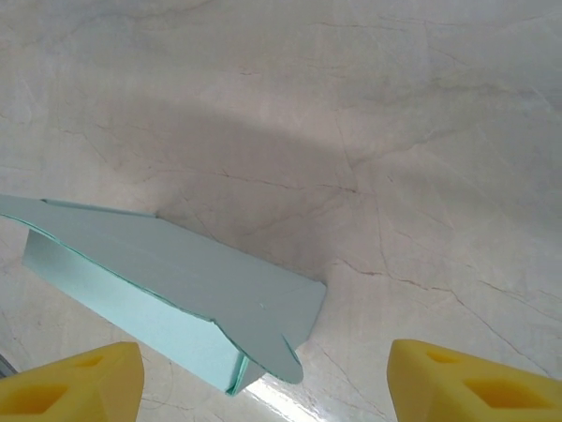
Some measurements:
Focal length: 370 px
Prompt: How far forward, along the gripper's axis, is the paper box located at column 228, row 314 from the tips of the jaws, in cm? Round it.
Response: Roughly 4 cm ahead of the tips.

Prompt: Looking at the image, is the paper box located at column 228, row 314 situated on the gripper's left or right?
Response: Left.

